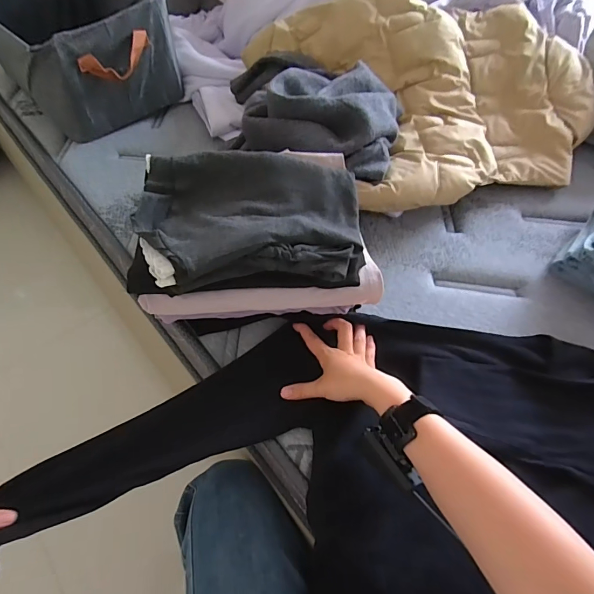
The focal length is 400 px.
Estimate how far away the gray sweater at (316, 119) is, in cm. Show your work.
Edge pixels: (231, 88), (398, 131)
Real size ≈ 27.2 cm
Size in pixels = √((398 − 231)² + (131 − 88)²) = 172 px
Distance = focal length × real size / size in pixels = 400 × 27.2 / 172 = 63.3 cm
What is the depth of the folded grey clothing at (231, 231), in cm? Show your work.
Edge pixels: (132, 226), (358, 216)
Real size ≈ 27.1 cm
Size in pixels = √((358 − 132)² + (226 − 216)²) = 226 px
Distance = focal length × real size / size in pixels = 400 × 27.1 / 226 = 48.0 cm
